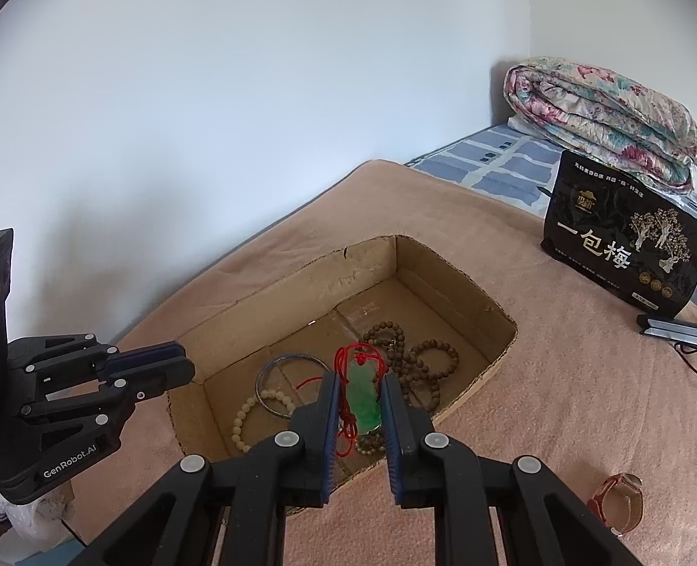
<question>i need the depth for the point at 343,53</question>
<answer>The point at 343,53 sits about 40.3 cm away.</answer>
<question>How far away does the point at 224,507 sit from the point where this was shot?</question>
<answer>The camera is 6.2 cm from the point at 224,507.</answer>
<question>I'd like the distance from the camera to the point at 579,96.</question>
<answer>The point at 579,96 sits about 61.0 cm away.</answer>
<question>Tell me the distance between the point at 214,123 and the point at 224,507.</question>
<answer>The distance is about 40.5 cm.</answer>
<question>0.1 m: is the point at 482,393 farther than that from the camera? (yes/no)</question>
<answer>yes</answer>
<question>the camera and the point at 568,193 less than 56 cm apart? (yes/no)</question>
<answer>yes</answer>
